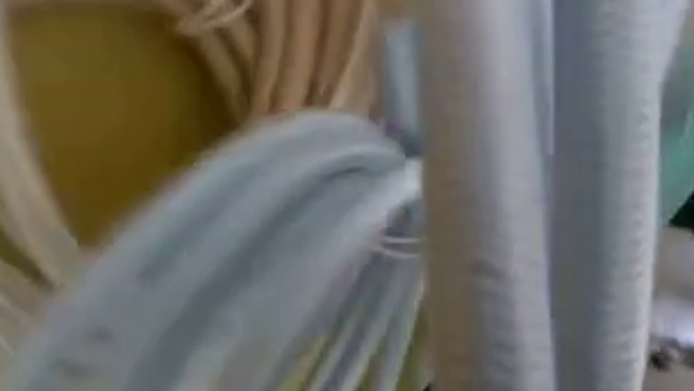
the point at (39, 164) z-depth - 152 millimetres.
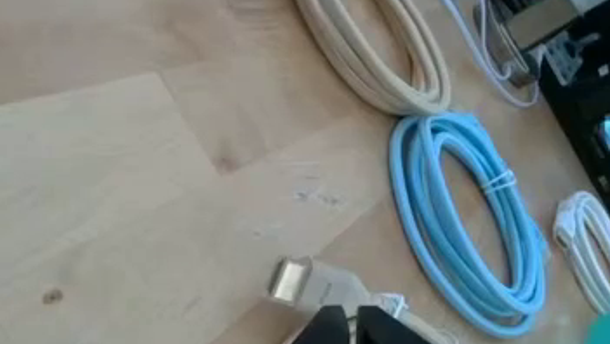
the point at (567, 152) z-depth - 610 millimetres.
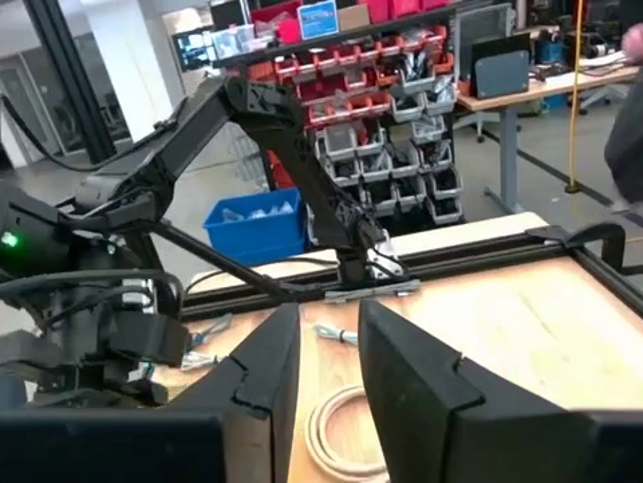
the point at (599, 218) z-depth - 2561 millimetres.
